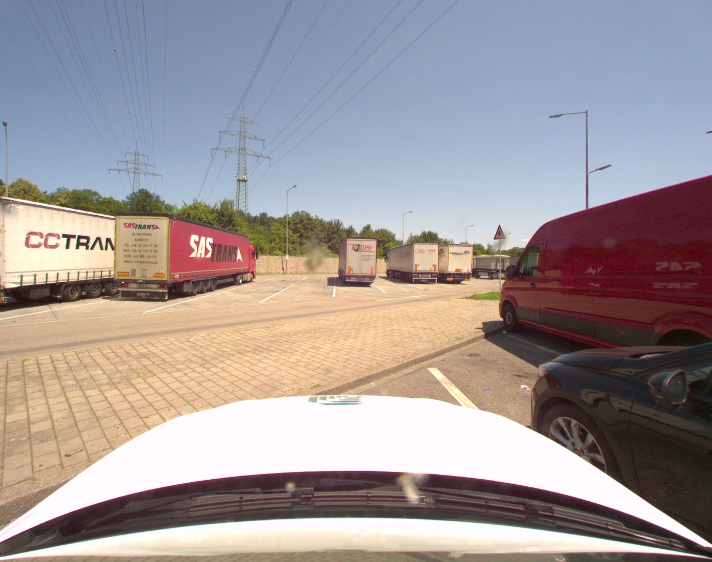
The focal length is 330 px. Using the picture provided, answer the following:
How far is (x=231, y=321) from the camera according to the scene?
31.2 ft

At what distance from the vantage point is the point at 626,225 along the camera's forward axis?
4.91 m

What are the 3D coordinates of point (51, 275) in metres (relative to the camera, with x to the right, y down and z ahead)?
(-12.40, -0.22, 12.49)

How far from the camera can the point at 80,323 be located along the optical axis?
914 cm

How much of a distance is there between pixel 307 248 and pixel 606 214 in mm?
50820

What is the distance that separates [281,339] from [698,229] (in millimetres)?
6130

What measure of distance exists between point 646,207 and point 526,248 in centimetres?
316

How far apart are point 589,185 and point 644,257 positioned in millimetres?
23602

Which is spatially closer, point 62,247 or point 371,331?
point 371,331

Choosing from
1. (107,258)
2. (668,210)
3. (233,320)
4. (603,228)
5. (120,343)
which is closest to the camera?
(668,210)

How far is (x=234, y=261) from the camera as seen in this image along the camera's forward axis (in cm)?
2357

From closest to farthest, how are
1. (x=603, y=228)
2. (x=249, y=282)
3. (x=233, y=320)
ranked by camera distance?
1. (x=603, y=228)
2. (x=233, y=320)
3. (x=249, y=282)

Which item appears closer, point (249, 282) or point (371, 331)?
point (371, 331)

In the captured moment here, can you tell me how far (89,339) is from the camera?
695 cm

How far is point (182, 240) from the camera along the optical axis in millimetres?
15542

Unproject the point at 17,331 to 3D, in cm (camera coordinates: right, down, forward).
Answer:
(-877, 129, 792)

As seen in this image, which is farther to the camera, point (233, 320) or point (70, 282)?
point (70, 282)

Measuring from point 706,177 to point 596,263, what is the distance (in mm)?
1787

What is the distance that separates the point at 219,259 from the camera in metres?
20.8

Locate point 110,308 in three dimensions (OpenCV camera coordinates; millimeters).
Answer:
(-9728, 1091, 12378)

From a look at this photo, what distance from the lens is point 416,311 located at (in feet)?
36.5

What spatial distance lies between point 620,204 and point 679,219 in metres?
1.00

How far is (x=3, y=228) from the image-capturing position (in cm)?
1051
